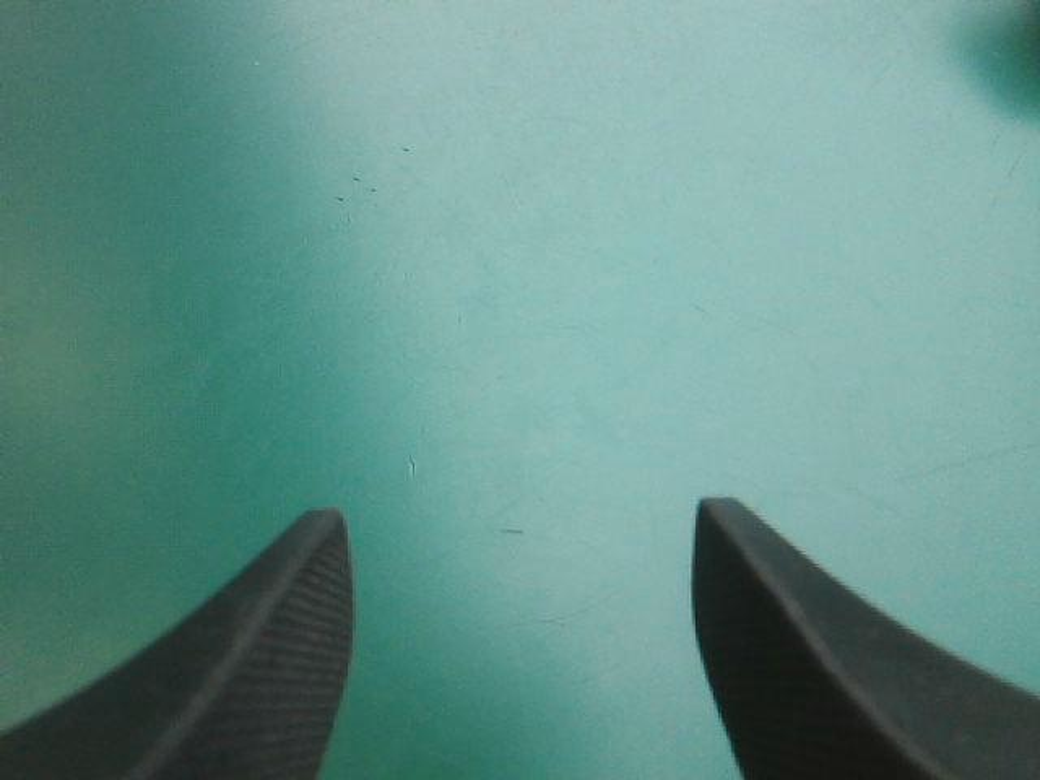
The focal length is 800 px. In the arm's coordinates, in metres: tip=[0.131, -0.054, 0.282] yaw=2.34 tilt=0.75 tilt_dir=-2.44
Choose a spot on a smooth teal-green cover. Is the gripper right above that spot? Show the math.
Smooth teal-green cover: at (504, 280)
Going straight down, the gripper lands at: (488, 635)
Gap right in the picture ≈ 0.009 m
Gap up in the picture ≈ 0.158 m
Picture right, in the arm's axes = (cos(yaw), sin(yaw)) = (cos(2.34), sin(2.34)) = (-0.696, 0.718)
Picture up, in the arm's axes = (-sin(yaw), cos(yaw)) = (-0.718, -0.696)
Move = gap right × picture right + gap up × picture up = 0.009 × (-0.696, 0.718) + 0.158 × (-0.718, -0.696) = (-0.120, -0.104) m
Goal = tip + move = (0.131, -0.054) + (-0.120, -0.104) = (0.011, -0.158) m
Distance to move = √((-0.120)² + (-0.104)²) = 0.159 m
Lined up (within 0.02 m)? 0.159 ≥ 0.02, so no
